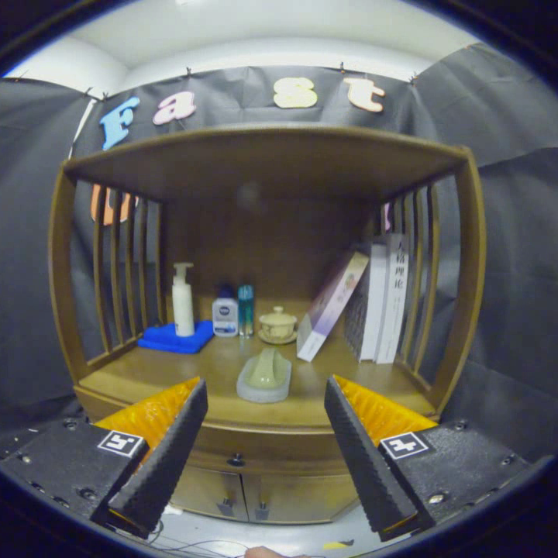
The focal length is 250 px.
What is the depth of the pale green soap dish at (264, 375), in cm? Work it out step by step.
Real size ≈ 7.1 cm
Edge pixels: (240, 373), (290, 377)
Size in the image = √((290 - 240)² + (377 - 373)²) = 50 px
Distance from the camera = focal length · real size / size in the image = 250 · 7.1 / 50 = 35.5 cm
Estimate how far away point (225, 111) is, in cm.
77.8
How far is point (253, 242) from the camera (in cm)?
57.5
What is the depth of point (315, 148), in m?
0.25
